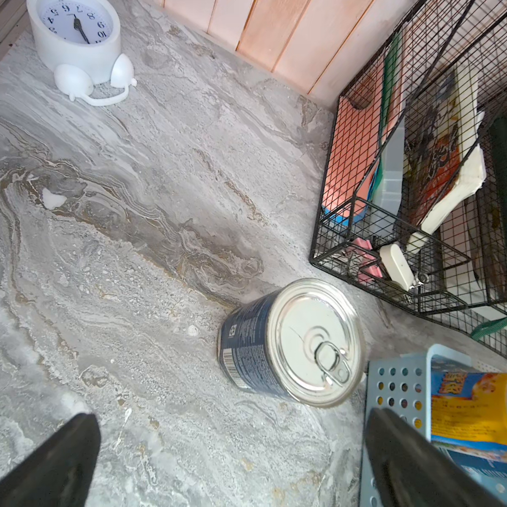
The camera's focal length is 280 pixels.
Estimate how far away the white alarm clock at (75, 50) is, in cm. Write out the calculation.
Actual size ≈ 8.4 cm
Edge pixels: (42, 60), (120, 37)
Size in the image = √((120 − 42)² + (60 − 37)²) = 81 px
Distance from the camera = focal length × actual size ÷ size in the image = 280 × 8.4 ÷ 81 = 29.0 cm
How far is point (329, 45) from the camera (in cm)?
41.6
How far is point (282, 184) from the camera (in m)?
0.380
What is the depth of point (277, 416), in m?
0.290
